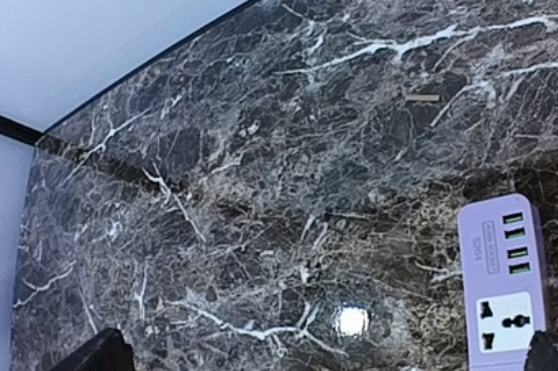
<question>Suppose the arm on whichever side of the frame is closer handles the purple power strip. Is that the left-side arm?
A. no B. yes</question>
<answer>A</answer>
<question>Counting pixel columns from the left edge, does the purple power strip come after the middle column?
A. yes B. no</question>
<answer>A</answer>
